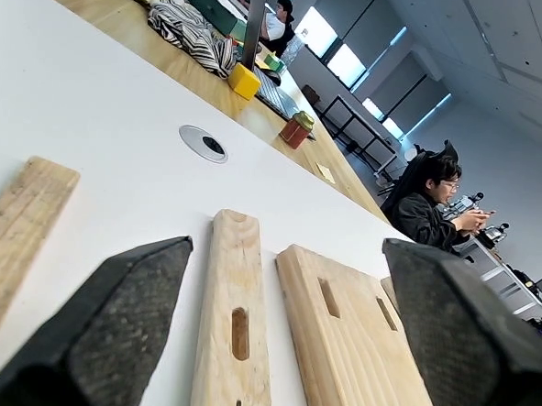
(1) Taking depth into account, what's the distance between point (x=49, y=159) and point (x=392, y=319)? Give it in cm.
Solution: 29.3 cm
(2) What's the range from the camera to point (x=215, y=64)? Give it in cm.
Solution: 58.2 cm
(3) Is point (x=299, y=385) located more distant from the camera compared to point (x=395, y=367)?
Solution: no
